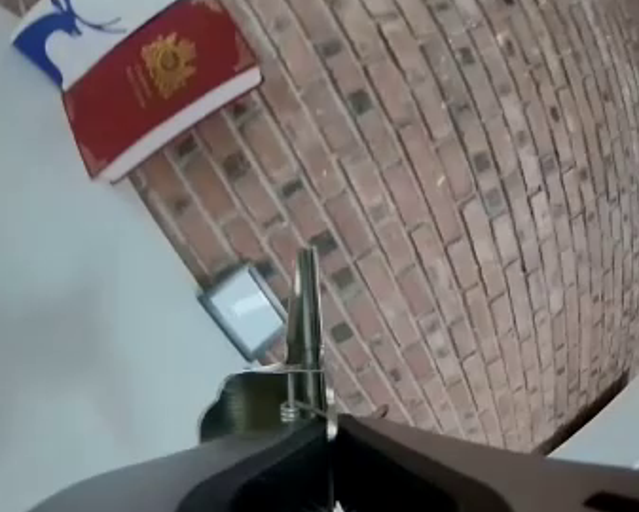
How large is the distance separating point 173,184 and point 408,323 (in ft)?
1.702

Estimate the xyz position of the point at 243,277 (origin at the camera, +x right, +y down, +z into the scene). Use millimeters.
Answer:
(-130, 37, 481)

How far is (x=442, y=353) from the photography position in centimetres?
60.6

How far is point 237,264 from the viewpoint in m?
0.495

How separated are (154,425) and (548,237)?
807mm

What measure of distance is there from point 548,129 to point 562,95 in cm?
9.8

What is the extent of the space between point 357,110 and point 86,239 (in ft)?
1.427

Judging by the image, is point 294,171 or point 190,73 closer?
point 190,73

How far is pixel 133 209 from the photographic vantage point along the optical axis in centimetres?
40.2

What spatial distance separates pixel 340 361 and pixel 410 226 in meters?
0.309

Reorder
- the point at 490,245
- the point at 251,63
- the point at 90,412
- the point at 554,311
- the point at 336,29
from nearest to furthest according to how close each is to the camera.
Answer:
the point at 90,412, the point at 251,63, the point at 336,29, the point at 490,245, the point at 554,311

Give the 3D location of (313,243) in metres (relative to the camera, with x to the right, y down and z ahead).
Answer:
(-0.010, -0.022, 0.505)

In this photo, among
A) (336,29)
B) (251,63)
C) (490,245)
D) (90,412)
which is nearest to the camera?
(90,412)

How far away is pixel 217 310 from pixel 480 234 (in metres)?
0.526

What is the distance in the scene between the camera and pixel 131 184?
0.431 m

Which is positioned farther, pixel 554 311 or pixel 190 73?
pixel 554 311

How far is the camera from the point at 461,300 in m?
0.576

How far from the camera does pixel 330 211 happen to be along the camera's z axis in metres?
0.494

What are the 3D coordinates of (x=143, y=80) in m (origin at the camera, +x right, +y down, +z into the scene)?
(-0.234, -0.237, 0.320)

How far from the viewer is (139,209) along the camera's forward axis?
41.8 cm

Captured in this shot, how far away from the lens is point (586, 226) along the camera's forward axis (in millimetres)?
577

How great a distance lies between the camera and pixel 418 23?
16.68 inches

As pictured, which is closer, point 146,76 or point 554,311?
point 146,76
